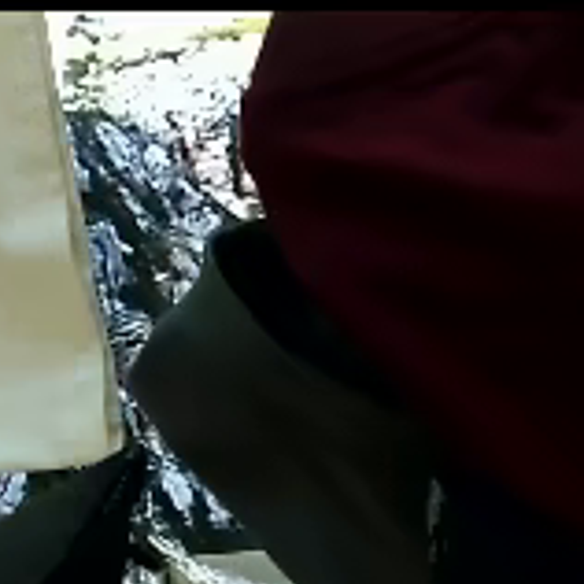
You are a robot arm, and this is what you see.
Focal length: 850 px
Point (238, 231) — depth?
It's 27.5 cm away.
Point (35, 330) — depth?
It's 31.9 cm away.
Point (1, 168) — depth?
It's 31.9 cm away.
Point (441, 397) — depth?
It's 22.5 cm away.
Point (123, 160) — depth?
It's 32.4 cm away.
